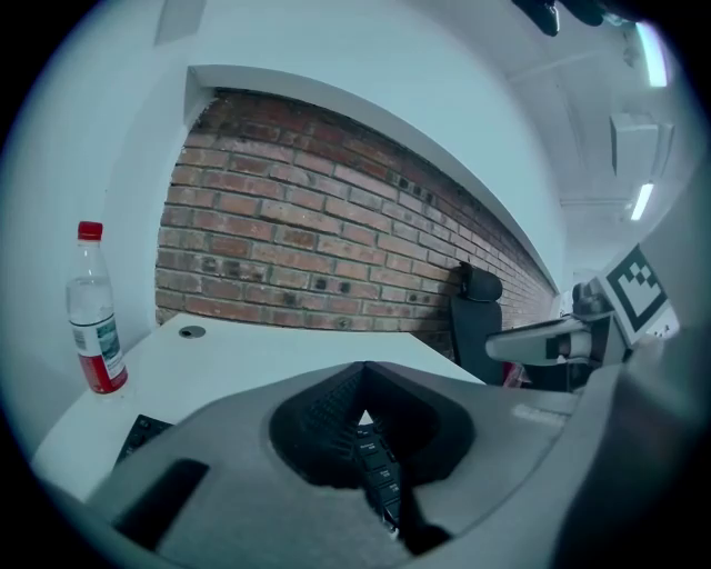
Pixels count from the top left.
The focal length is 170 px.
Looking at the surface at x=457, y=296 and the surface at x=262, y=212, what sits nearer the lens is the surface at x=262, y=212.
Of the surface at x=324, y=302 and the surface at x=462, y=213, the one nearer the lens is the surface at x=324, y=302.
Along the camera's viewing axis, the surface at x=390, y=375 is 9 centimetres out.
The actual distance between the surface at x=462, y=213 and the surface at x=457, y=296 is close to 42 centimetres.
From where the picture was taken, the surface at x=450, y=245 is about 70 centimetres away.
